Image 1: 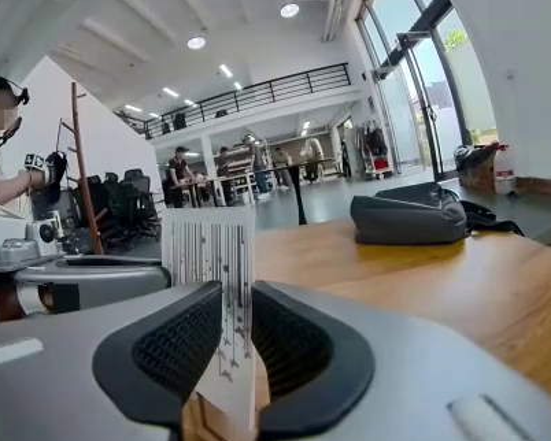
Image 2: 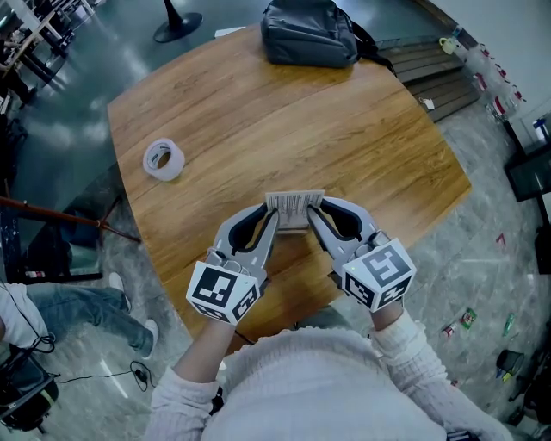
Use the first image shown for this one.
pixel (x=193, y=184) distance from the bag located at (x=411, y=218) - 3.48 meters.
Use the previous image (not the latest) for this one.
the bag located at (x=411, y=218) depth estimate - 0.51 meters.
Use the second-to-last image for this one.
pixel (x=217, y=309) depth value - 0.10 meters.
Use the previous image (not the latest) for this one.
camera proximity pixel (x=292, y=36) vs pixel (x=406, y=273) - Pixel (x=406, y=273).
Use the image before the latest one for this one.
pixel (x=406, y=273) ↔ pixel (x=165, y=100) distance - 6.74 meters.
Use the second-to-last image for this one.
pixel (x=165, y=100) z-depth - 4.88 meters.
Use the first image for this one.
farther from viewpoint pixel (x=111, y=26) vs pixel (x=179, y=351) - Pixel (x=111, y=26).
